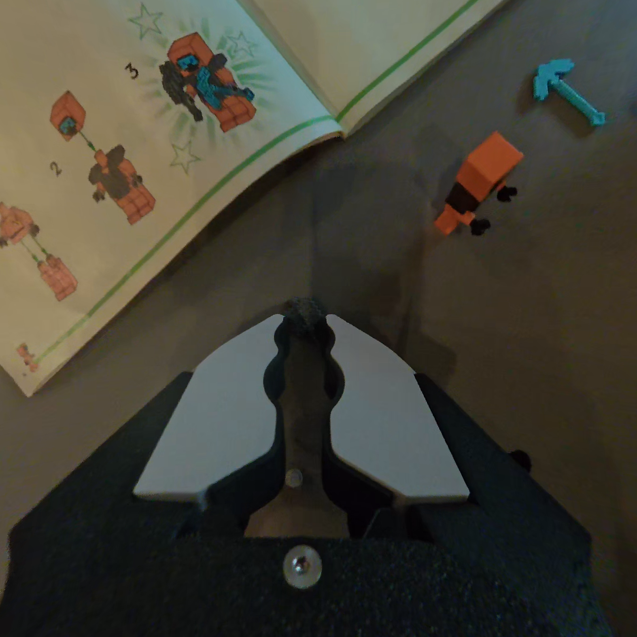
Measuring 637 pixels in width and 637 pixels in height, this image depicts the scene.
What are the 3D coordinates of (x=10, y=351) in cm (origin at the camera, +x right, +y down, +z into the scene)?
(-14.3, 1.6, 14.6)

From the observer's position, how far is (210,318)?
0.149m

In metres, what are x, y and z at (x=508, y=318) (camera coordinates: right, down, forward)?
(0.083, 0.001, 0.146)

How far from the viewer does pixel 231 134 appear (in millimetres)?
125

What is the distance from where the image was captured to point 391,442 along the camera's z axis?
0.238 feet

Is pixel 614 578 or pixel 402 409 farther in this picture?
pixel 614 578

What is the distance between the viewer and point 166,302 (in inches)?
5.88

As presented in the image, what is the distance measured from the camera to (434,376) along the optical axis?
5.75 inches

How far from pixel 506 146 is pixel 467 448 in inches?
3.62

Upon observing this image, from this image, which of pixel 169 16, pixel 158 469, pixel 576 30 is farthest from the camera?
pixel 576 30

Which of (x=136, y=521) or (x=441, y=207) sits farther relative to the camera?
(x=441, y=207)

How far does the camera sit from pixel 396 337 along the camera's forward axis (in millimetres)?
147

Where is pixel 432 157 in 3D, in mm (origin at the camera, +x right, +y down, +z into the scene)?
(49, -69, 149)

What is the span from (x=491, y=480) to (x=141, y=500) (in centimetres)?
6.9

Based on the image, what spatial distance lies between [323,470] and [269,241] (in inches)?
4.17

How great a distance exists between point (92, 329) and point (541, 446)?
205 millimetres

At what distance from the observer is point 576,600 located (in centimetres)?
4.8

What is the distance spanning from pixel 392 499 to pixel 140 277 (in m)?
0.126

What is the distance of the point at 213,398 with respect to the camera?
0.272 ft

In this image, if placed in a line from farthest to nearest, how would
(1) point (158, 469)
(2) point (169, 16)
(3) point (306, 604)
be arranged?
(2) point (169, 16) > (1) point (158, 469) > (3) point (306, 604)

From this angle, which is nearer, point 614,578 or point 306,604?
point 306,604

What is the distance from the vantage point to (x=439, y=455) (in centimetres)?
7.0

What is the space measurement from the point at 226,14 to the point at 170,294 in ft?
0.367
